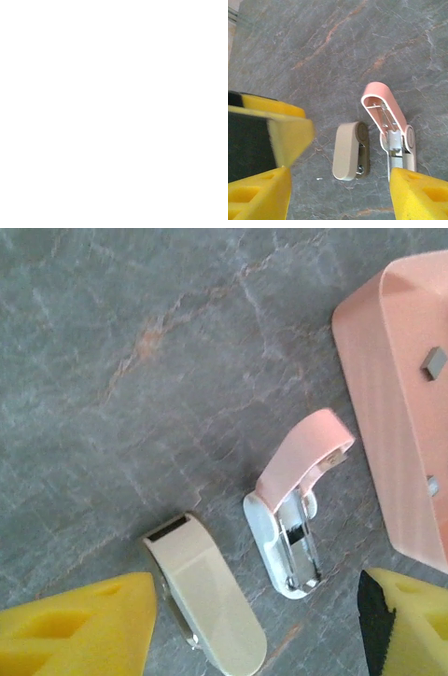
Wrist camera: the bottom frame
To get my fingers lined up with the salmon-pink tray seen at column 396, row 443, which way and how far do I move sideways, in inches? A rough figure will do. 3 in to the right.
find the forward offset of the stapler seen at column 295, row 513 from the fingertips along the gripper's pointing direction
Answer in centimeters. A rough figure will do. 8 cm.
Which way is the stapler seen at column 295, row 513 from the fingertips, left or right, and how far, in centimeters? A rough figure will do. 2 cm to the right.
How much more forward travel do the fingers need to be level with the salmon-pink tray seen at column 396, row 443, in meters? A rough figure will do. 0.11 m.
